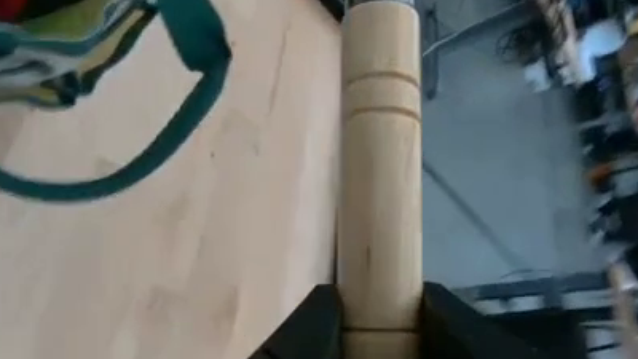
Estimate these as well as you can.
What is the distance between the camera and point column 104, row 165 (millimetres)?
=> 337 millimetres
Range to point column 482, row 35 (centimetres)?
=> 297.5 centimetres
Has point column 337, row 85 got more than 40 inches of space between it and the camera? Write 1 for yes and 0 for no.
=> 0
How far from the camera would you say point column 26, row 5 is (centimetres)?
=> 20.0 centimetres
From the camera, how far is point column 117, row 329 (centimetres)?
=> 31.6 centimetres
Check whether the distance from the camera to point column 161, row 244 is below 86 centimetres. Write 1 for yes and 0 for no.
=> 1
